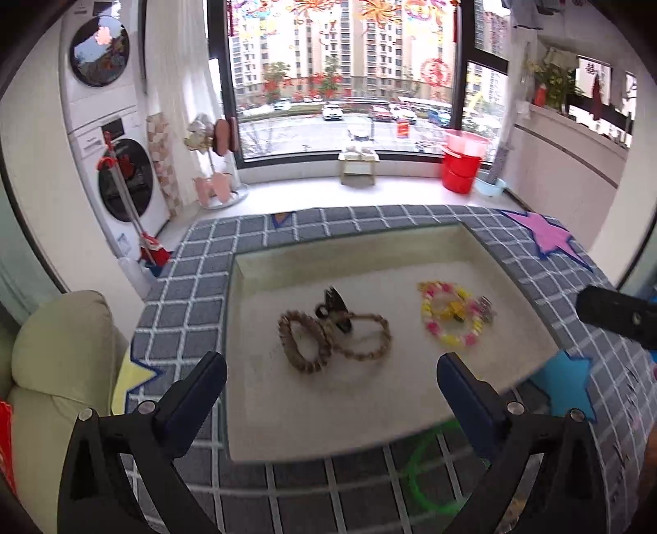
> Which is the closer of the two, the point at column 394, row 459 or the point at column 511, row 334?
It looks like the point at column 394, row 459 is nearer.
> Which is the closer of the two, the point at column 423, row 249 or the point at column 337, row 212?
It looks like the point at column 423, row 249 is nearer.
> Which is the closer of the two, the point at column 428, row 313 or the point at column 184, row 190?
It looks like the point at column 428, row 313 is nearer.
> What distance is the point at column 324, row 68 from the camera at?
Looks like 132.5cm.
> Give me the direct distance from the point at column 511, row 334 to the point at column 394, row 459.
roughly 17.1cm
